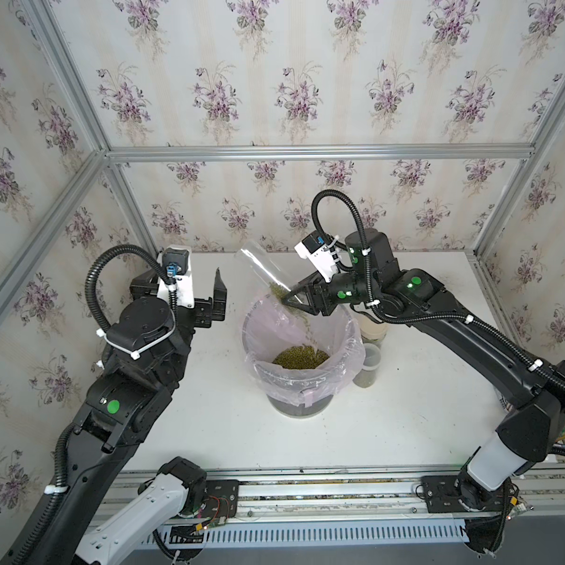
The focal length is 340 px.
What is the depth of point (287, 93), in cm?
88.7
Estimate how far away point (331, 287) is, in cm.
62.2
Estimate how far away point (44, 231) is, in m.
0.722
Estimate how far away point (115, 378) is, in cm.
43.0
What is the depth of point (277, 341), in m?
0.840
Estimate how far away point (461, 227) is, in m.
1.214
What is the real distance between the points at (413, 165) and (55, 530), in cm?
109.0
